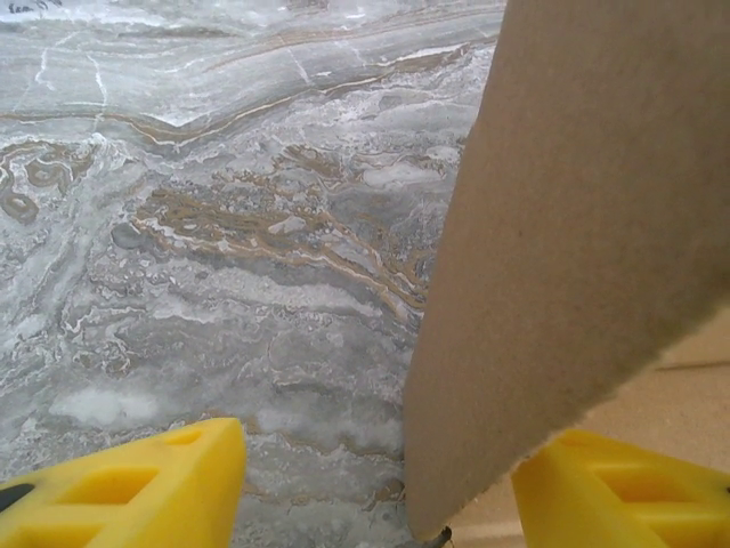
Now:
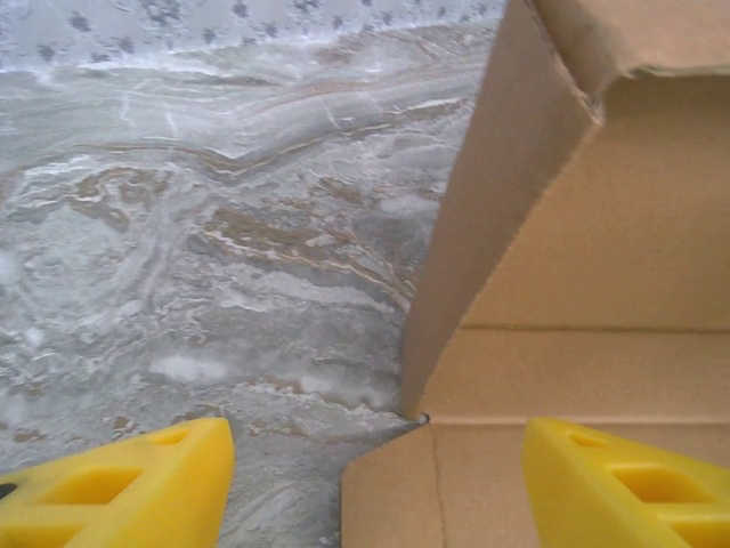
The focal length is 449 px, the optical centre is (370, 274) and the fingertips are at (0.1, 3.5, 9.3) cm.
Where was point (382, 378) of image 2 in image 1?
[368, 407]
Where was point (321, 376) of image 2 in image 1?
[285, 408]
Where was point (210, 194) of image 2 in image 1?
[146, 171]
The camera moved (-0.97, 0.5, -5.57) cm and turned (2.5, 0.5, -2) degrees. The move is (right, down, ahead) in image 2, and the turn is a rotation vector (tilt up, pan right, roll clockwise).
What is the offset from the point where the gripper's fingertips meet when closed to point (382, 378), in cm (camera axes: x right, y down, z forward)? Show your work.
Match in image 1: (368, 407)
Lens distortion: small
With the camera's turn undone = (368, 407) rotated by (-2.5, -0.5, 2) degrees = (359, 428)
Disparity in y = 428 − 378 = 50 px
Pixels from centre = 428 − 274 = 154 px
Depth = (focal length × move down − pixels from centre × move ahead) / disparity = (449 × 0.5 − 154 × (-5.57)) / 50 = (224.5 − (-857.78)) / 50 = 1082.28 / 50 = 21.6 cm
Right of the camera = (x − centre x) × depth / focal length = (382 − 370) × 21.6 / 449 = 0.6 cm
Down from the camera = (y − centre y) × depth / focal length = (378 − 274) × 21.6 / 449 = 5.0 cm
Offset = (right, down, depth) − fingertips = (0.6, 5.0, 21.6) − (0.1, 3.5, 9.3) = (0.5, 1.5, 12.3) cm
Would closing now pinch that exact spot? no
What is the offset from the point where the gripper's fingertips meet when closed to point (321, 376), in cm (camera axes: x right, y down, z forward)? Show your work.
Match in image 1: (285, 408)
Lens distortion: small
With the camera's turn undone = (285, 408) rotated by (-2.5, -0.5, 2) degrees = (275, 427)
Disparity in y = 427 − 376 = 51 px
Pixels from centre = 427 − 274 = 153 px
Depth = (focal length × move down − pixels from centre × move ahead) / disparity = (449 × 0.5 − 153 × (-5.57)) / 51 = (224.5 − (-852.21)) / 51 = 1076.71 / 51 = 21.1 cm
Right of the camera = (x − centre x) × depth / focal length = (321 − 370) × 21.1 / 449 = -2.3 cm
Down from the camera = (y − centre y) × depth / focal length = (376 − 274) × 21.1 / 449 = 4.8 cm
Offset = (right, down, depth) − fingertips = (-2.3, 4.8, 21.1) − (0.1, 3.5, 9.3) = (-2.4, 1.3, 11.8) cm
Would closing now pinch that exact spot? no
